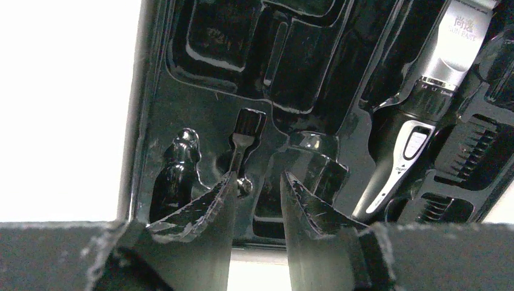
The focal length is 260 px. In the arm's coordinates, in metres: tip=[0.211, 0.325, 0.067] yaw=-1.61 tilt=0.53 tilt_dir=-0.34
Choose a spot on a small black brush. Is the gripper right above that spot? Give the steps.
Small black brush: at (243, 136)
Spot straight below the gripper: (256, 171)
Gap right in the image ≈ -0.007 m
Gap up in the image ≈ 0.024 m
Image right, in the arm's axes = (cos(yaw), sin(yaw)) = (cos(-1.61), sin(-1.61)) = (-0.039, -0.999)
Image up, in the arm's axes = (-sin(yaw), cos(yaw)) = (0.999, -0.039)
Move = gap right × image right + gap up × image up = -0.007 × (-0.039, -0.999) + 0.024 × (0.999, -0.039) = (0.024, 0.006) m
Target = tip + move = (0.211, 0.325) + (0.024, 0.006) = (0.235, 0.331) m
Distance to move = √(0.024² + 0.006²) = 0.025 m
Lined up (within 0.02 m)? 0.025 ≥ 0.02, so no
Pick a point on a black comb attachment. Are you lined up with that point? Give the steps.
Black comb attachment: at (470, 148)
Spot straight below the gripper: (256, 171)
Gap right in the image ≈ 0.153 m
Gap up in the image ≈ 0.004 m
Image right, in the arm's axes = (cos(yaw), sin(yaw)) = (cos(-1.61), sin(-1.61)) = (-0.039, -0.999)
Image up, in the arm's axes = (-sin(yaw), cos(yaw)) = (0.999, -0.039)
Move = gap right × image right + gap up × image up = 0.153 × (-0.039, -0.999) + 0.004 × (0.999, -0.039) = (-0.002, -0.153) m
Target = tip + move = (0.211, 0.325) + (-0.002, -0.153) = (0.209, 0.172) m
Distance to move = √((-0.002)² + (-0.153)²) = 0.153 m
Lined up (within 0.02 m)? 0.153 ≥ 0.02, so no
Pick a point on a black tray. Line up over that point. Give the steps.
Black tray: at (182, 109)
Spot straight below the gripper: (256, 171)
Gap right in the image ≈ -0.038 m
Gap up in the image ≈ 0.041 m
Image right, in the arm's axes = (cos(yaw), sin(yaw)) = (cos(-1.61), sin(-1.61)) = (-0.039, -0.999)
Image up, in the arm's axes = (-sin(yaw), cos(yaw)) = (0.999, -0.039)
Move = gap right × image right + gap up × image up = -0.038 × (-0.039, -0.999) + 0.041 × (0.999, -0.039) = (0.042, 0.036) m
Target = tip + move = (0.211, 0.325) + (0.042, 0.036) = (0.253, 0.361) m
Distance to move = √(0.042² + 0.036²) = 0.055 m
Lined up to begin with (within 0.02 m)? 0.055 ≥ 0.02, so no
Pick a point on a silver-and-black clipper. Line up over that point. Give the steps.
Silver-and-black clipper: at (424, 103)
Spot straight below the gripper: (256, 171)
Gap right in the image ≈ 0.104 m
Gap up in the image ≈ 0.038 m
Image right, in the arm's axes = (cos(yaw), sin(yaw)) = (cos(-1.61), sin(-1.61)) = (-0.039, -0.999)
Image up, in the arm's axes = (-sin(yaw), cos(yaw)) = (0.999, -0.039)
Move = gap right × image right + gap up × image up = 0.104 × (-0.039, -0.999) + 0.038 × (0.999, -0.039) = (0.034, -0.105) m
Target = tip + move = (0.211, 0.325) + (0.034, -0.105) = (0.245, 0.220) m
Distance to move = √(0.034² + (-0.105)²) = 0.110 m
Lined up to begin with (within 0.02 m)? 0.110 ≥ 0.02, so no
